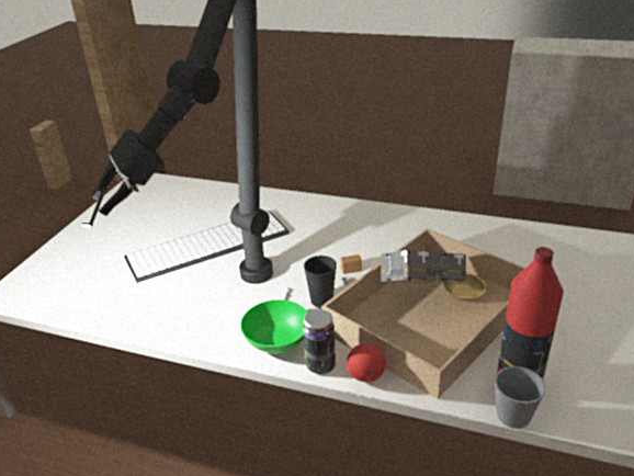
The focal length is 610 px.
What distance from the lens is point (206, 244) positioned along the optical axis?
1.658 m

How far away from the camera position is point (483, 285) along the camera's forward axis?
1.446 meters

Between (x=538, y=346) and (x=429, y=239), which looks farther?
(x=429, y=239)

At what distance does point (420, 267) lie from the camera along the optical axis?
132.8 cm

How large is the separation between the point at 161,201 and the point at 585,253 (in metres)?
1.218

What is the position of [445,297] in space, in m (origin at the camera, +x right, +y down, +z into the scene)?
(0.303, 0.141, 1.450)

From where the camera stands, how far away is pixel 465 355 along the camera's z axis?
48.40 inches

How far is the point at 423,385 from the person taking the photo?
120.8cm

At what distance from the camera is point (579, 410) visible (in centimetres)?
116.3

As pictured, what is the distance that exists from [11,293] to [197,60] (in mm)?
855

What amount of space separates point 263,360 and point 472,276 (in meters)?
0.540

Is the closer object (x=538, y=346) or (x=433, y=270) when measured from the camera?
(x=538, y=346)

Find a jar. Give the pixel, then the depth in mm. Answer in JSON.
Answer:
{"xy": [319, 341], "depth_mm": 1206}

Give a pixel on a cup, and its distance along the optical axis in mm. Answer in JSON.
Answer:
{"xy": [520, 389], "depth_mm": 1163}

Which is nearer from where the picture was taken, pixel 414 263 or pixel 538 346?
pixel 538 346

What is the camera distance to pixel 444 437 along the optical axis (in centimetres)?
186.8

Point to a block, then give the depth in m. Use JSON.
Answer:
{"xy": [351, 263], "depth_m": 1.533}

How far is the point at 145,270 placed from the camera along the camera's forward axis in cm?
156.8

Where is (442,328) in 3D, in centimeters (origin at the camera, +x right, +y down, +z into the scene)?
(27.8, 20.0, 136.2)

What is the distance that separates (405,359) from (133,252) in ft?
2.690
